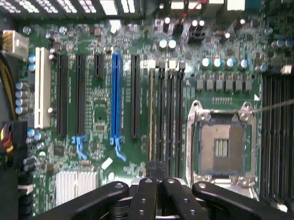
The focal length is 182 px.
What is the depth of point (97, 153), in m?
0.204
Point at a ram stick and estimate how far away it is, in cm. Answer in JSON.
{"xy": [151, 114], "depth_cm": 19.9}
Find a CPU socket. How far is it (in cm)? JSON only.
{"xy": [221, 146], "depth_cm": 19.8}
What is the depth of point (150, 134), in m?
0.198
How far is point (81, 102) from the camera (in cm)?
20.0
